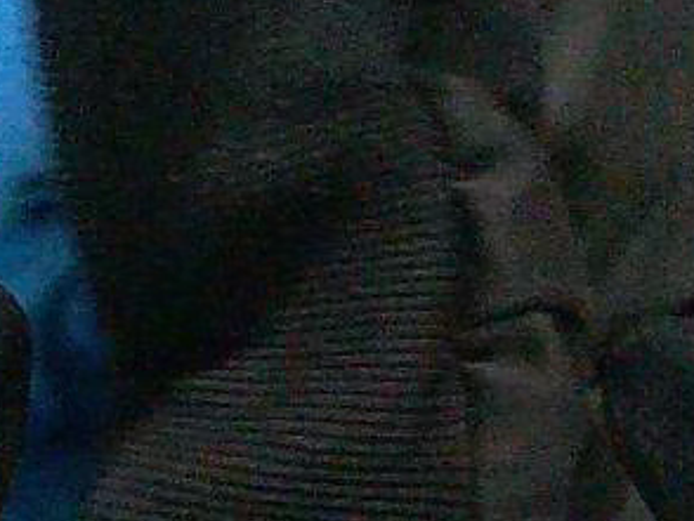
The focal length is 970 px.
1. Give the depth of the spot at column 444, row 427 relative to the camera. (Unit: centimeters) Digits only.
9.9
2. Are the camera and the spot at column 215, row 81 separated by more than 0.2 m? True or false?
False.
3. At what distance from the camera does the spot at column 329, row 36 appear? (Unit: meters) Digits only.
0.093
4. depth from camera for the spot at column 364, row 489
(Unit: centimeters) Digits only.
9.7
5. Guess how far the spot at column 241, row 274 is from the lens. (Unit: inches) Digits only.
3.7
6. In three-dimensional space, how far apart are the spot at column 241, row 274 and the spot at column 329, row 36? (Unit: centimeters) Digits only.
2.4
